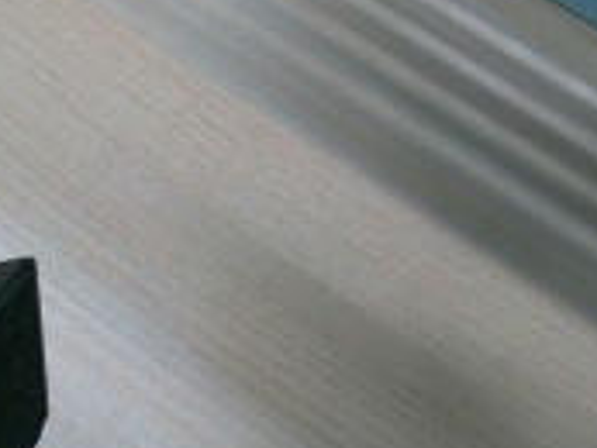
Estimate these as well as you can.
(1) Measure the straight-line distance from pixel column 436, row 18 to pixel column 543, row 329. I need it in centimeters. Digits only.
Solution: 6.1
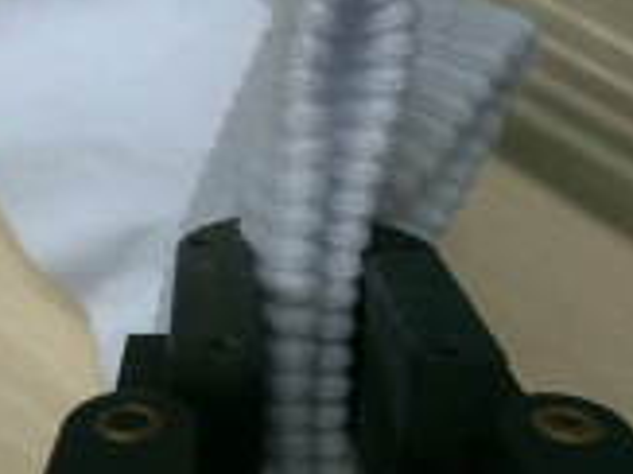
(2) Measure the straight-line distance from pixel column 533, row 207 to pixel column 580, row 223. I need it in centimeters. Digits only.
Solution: 1.0
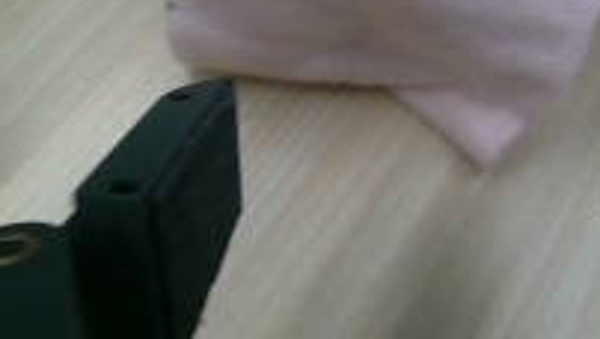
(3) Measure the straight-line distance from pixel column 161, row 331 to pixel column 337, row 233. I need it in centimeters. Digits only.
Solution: 6.6
